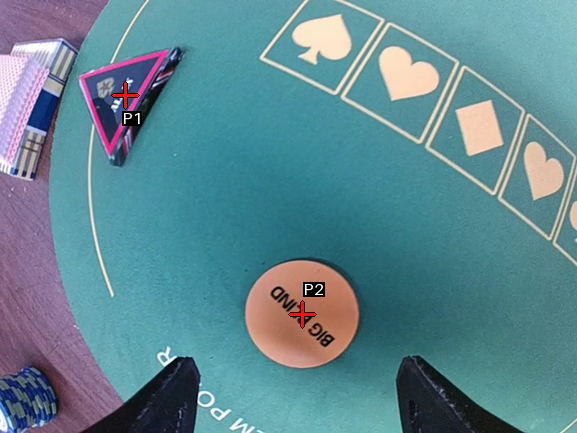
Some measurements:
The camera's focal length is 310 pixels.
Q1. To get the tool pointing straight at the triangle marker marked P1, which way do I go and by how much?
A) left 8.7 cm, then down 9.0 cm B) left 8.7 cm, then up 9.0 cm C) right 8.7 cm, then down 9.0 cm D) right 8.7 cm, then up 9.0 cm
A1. B

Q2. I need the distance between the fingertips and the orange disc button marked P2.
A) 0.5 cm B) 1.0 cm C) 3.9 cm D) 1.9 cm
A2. C

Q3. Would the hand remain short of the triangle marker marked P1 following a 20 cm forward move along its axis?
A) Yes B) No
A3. B

